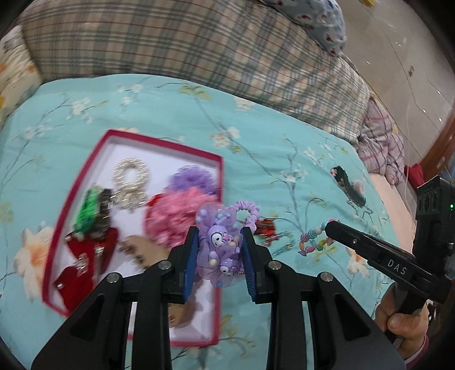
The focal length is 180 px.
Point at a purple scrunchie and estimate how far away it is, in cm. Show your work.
Position in the image: (193, 178)
Endpoints: (170, 176), (216, 181)
Span in the image = √((216 − 170)² + (181 − 176)²) = 46 px
True span ≈ 6.9 cm
Distance = focal length × true span ÷ span in the image = 180 × 6.9 ÷ 46 = 27.0 cm
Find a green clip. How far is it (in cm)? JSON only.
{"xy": [87, 213], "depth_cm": 16.3}
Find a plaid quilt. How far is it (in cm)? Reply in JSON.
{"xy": [185, 51], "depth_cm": 31.5}
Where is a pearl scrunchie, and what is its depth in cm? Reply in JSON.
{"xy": [131, 178], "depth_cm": 24.3}
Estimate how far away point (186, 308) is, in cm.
15.5
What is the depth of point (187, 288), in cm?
7.1
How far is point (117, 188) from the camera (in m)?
0.222
